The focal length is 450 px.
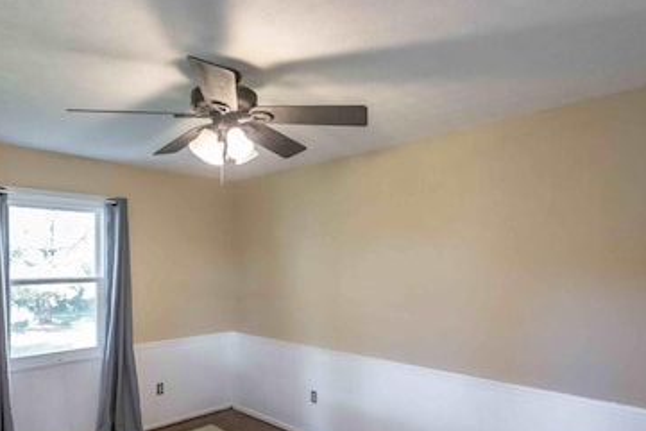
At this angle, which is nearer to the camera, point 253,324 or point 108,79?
point 108,79

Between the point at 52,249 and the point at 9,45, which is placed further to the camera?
the point at 52,249

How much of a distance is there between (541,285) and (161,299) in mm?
3205

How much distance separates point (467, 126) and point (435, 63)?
105 cm

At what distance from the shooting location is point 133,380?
3.67 m

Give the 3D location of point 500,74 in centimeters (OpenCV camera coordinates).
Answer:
(82, -66, 233)

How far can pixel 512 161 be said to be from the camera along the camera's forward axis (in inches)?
116

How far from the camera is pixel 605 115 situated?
2.65 metres

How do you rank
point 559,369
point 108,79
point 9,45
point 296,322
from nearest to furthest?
point 9,45, point 108,79, point 559,369, point 296,322

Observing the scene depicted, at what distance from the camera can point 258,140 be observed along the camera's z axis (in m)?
2.29

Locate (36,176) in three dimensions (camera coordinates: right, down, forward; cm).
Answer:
(-229, -31, 338)

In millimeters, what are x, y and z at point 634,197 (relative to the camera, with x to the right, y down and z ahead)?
(1584, -70, 2528)

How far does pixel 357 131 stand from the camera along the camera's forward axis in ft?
10.4

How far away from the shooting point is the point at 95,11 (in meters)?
1.60

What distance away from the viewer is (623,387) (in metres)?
2.46

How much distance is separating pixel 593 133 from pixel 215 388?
3904mm

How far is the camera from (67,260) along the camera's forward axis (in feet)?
11.8

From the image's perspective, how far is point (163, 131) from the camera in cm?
299

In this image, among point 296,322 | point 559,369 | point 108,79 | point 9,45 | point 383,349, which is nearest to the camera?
point 9,45

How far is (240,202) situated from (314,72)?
9.21 feet

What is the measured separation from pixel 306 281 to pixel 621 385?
93.5 inches

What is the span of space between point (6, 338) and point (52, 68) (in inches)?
86.4

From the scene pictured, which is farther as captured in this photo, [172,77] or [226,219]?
[226,219]
